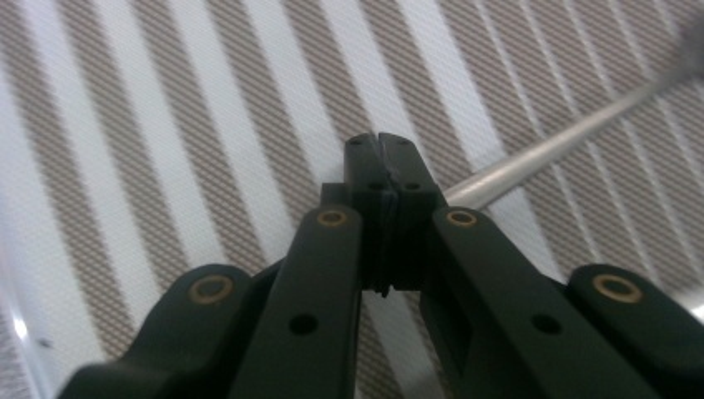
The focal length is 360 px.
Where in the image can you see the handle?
(550,150)

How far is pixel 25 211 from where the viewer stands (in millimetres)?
109

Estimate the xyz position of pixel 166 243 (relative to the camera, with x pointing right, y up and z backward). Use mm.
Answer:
(-56, -13, -108)

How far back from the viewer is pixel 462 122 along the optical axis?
109 mm

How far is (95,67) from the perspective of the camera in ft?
0.37

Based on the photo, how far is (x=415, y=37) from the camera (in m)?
0.11

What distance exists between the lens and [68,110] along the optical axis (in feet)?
0.37

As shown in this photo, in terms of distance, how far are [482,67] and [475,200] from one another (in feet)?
0.13

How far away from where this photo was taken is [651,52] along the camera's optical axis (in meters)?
0.11

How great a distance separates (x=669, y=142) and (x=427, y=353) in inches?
3.78

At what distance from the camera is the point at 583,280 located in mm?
64

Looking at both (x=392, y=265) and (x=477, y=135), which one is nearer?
(x=392, y=265)

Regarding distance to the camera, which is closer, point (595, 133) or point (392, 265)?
point (392, 265)

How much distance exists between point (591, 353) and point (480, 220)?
0.111ft

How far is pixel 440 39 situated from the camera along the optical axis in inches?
4.36

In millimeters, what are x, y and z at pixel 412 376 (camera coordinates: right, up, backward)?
(17, -51, -104)

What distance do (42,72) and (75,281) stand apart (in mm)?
67
